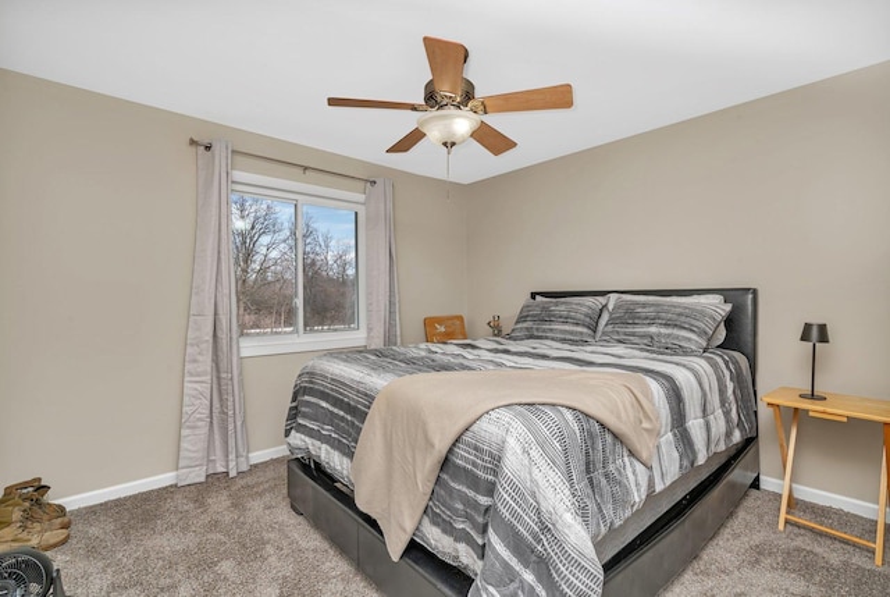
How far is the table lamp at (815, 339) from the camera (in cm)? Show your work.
Opposite edges: (815, 322), (812, 400)
True size ≈ 40.1 cm
Apparent size = √((815 - 812)² + (400 - 322)²) = 78 px
Focal length ≈ 420 px
Depth = focal length · true size / apparent size = 420 · 40.1 / 78 = 215.9 cm
